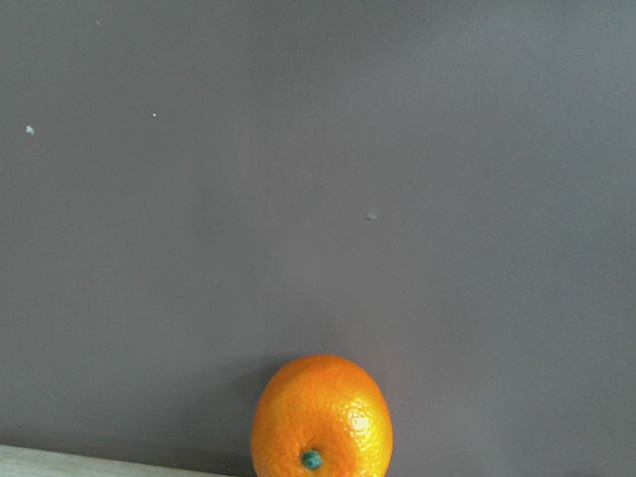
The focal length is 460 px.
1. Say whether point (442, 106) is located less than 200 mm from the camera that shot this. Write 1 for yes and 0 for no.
0
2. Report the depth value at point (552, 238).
Approximately 243 mm.
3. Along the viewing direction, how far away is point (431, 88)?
Approximately 250 mm.
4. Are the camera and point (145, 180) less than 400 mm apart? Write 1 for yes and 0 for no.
1
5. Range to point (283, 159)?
Approximately 262 mm.
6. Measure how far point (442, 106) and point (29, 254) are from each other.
Approximately 265 mm.
